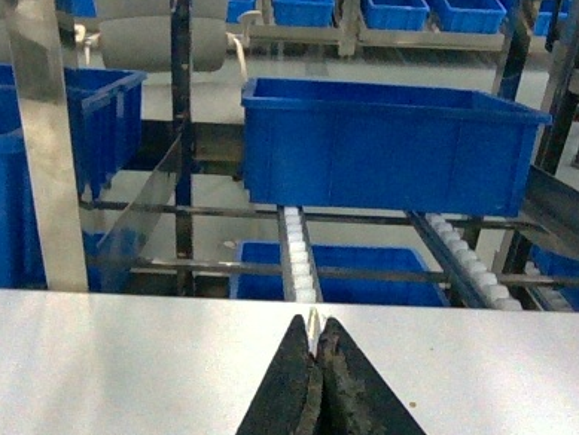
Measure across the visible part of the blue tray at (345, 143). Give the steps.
Actual size ≈ 43.3 cm
Edges: (246, 139), (530, 153)
Apparent size = √((530 − 246)² + (153 − 139)²) = 284 px
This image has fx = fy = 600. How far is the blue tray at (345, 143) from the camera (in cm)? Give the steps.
Depth = focal length × actual size ÷ apparent size = 600 × 43.3 ÷ 284 = 91.5 cm
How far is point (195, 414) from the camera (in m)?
0.415
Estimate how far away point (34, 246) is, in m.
0.617
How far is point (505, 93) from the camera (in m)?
1.145
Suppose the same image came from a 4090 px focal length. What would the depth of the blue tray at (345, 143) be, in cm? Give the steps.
Depth = focal length × actual size ÷ apparent size = 4090 × 43.3 ÷ 284 = 623.6 cm
